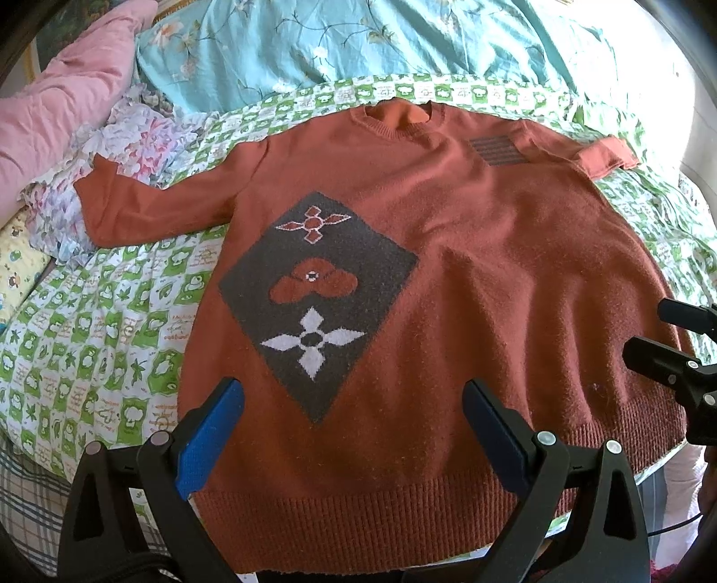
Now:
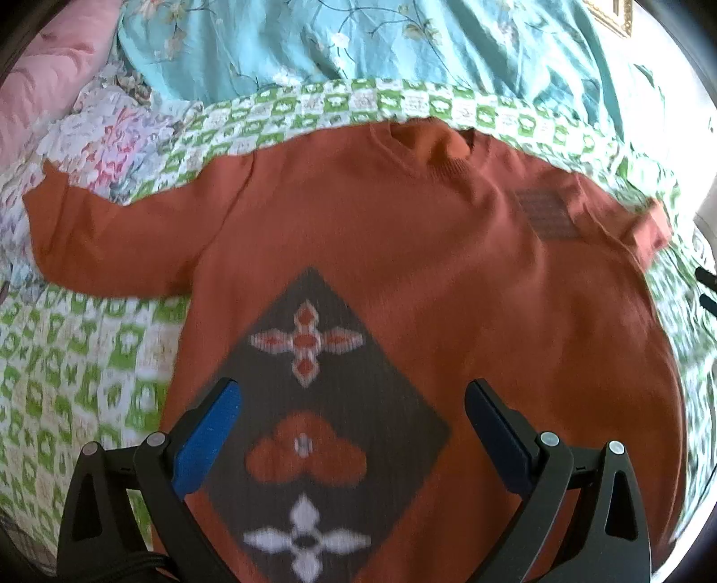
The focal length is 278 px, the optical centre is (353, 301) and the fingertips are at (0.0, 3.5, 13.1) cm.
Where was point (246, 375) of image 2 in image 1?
[273, 244]
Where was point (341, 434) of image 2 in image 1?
[338, 266]
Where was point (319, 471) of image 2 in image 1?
[323, 290]
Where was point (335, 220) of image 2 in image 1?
[330, 166]
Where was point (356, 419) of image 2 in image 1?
[348, 257]
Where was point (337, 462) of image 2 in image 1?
[336, 283]
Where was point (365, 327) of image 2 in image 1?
[352, 211]
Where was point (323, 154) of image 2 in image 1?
[318, 132]
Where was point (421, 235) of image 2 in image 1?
[391, 168]
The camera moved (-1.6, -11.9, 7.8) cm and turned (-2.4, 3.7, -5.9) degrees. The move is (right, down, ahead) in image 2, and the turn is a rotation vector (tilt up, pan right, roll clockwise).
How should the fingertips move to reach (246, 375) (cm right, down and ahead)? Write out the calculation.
Match in image 1: (273, 244)
Lens distortion: small
Corrected for the turn = (273, 244) rotated by (2.4, -3.7, 5.9) degrees = (259, 221)
Disparity in y = 221 - 375 = -154 px
Pixels from centre = 221 - 301 = -80 px
Depth = (focal length * move down - pixels from centre * move ahead) / disparity = (278 * (-11.9) - (-80) * 7.8) / (-154) = (-3308.2 - (-624)) / (-154) = -2684.2 / (-154) = 17.4 cm
Right of the camera ≈ -7.3 cm
Down from the camera ≈ 5.1 cm
From the fingertips = (right, down, depth) - fingertips = (-7.3, 5.1, 17.4) - (0.0, 3.5, 13.1) = (-7.3, 1.6, 4.3) cm
Would the fingertips close on that exact spot? no
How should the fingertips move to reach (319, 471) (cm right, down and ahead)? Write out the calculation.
Match in image 1: (323, 290)
Lens distortion: too large to triangulate
Depth ≈ 13.8 cm
Right of the camera ≈ -2.0 cm
Down from the camera ≈ 9.8 cm
From the fingertips = (right, down, depth) - fingertips = (-2.0, 9.8, 13.8) - (0.0, 3.5, 13.1) = (-2.0, 6.3, 0.7) cm
Would the fingertips close on that exact spot? no
